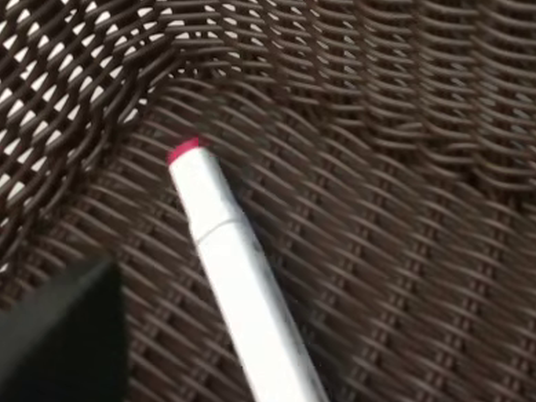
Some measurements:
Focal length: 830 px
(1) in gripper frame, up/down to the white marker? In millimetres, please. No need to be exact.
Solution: Move 144 mm down.
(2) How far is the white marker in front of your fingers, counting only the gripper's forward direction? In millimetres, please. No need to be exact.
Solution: 143 mm along the approach axis.
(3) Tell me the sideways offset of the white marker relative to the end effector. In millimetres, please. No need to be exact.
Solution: 37 mm left to line up with the white marker.
